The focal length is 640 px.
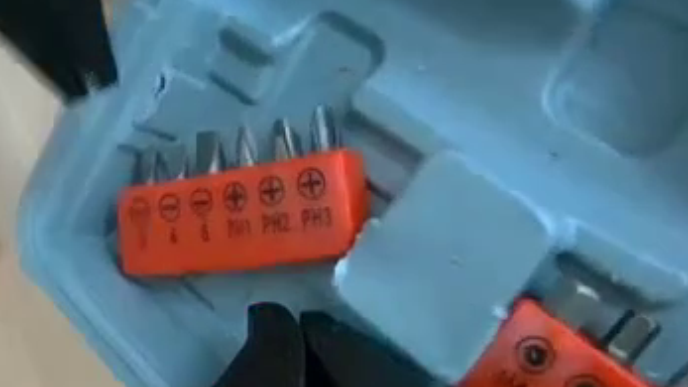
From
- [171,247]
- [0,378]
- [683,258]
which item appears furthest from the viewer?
[0,378]

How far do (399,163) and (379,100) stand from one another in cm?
1.1

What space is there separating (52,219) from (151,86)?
3.3cm

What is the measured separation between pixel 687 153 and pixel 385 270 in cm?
4.2

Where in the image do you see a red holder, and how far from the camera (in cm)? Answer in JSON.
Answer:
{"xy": [242, 213], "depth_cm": 10.9}

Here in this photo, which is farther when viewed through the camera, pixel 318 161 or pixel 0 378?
pixel 0 378

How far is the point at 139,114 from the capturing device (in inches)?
4.93

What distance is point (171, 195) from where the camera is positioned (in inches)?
4.55

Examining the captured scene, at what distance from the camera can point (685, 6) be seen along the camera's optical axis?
9.5cm

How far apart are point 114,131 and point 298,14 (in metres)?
0.042

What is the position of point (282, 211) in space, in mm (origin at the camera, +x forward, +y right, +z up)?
(107, -11, -3)

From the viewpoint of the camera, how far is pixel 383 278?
0.097m

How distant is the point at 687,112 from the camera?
9.4 centimetres

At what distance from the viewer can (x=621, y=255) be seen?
0.091 metres

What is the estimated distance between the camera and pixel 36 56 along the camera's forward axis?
0.085m

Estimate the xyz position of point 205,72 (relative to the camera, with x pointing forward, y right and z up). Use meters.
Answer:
(0.125, -0.027, 0.024)

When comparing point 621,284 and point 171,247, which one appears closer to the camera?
point 621,284

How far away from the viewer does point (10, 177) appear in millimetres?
161
